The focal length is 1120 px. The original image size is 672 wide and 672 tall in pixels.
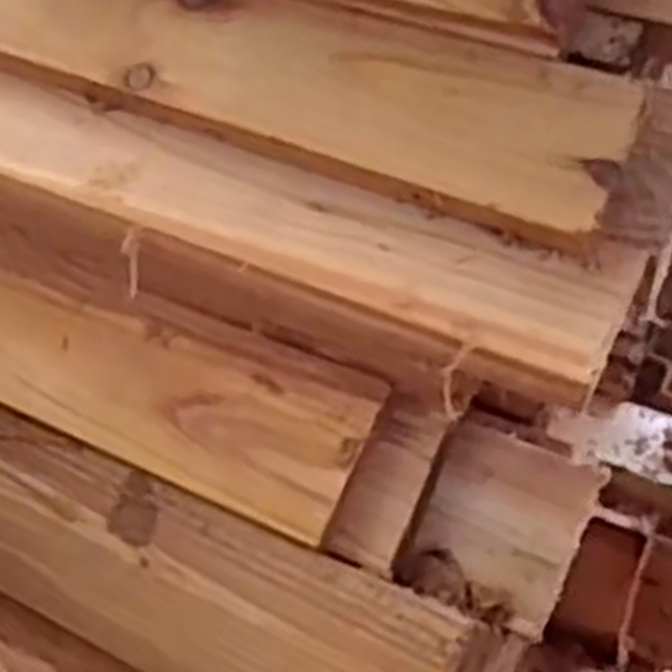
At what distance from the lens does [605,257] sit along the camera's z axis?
0.443 meters

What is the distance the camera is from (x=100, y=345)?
0.494 m

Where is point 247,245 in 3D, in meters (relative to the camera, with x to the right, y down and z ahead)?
(-0.035, -0.036, 0.445)

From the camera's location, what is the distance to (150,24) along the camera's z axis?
1.620 feet

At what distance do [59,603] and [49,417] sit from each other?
80mm

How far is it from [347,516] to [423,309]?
0.097 m

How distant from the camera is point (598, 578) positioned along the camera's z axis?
0.625 metres

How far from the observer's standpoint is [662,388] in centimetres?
80.0

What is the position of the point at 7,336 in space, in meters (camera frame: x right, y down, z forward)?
(-0.152, 0.001, 0.507)

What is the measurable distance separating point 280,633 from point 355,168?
0.187 m

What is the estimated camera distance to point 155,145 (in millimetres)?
482

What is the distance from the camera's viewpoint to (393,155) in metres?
0.456

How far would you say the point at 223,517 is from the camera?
464 mm

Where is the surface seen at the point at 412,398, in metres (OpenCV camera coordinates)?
(0.031, 0.025, 0.470)

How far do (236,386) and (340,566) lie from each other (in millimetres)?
83

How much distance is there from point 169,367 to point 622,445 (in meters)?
0.313

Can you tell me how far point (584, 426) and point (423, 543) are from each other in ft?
0.768

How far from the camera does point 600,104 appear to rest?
1.456 feet
